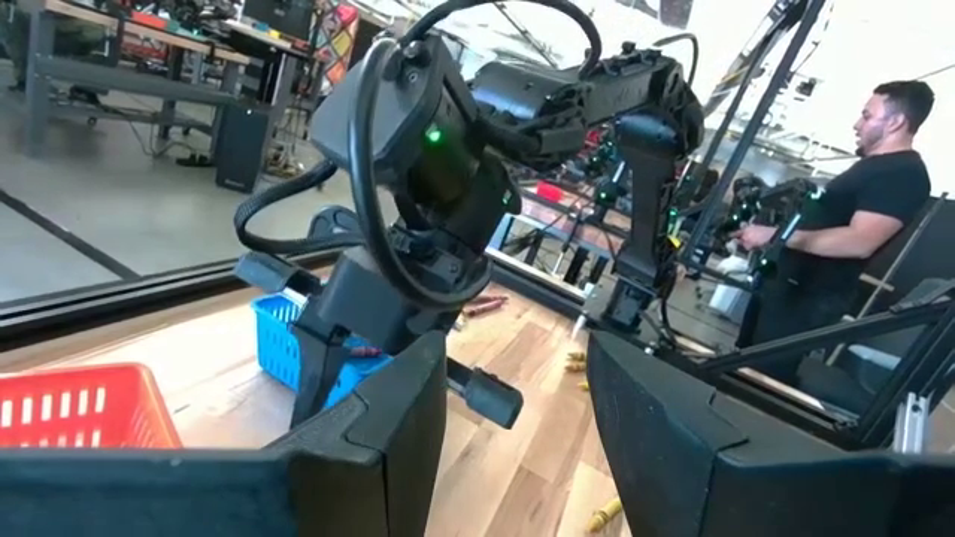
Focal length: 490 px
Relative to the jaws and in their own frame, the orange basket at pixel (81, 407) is 21.6 cm to the left, 9.4 cm down and 11.0 cm forward.
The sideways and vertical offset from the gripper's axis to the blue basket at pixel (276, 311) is 16.9 cm to the left and 10.0 cm down.
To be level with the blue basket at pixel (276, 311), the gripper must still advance 24.4 cm.
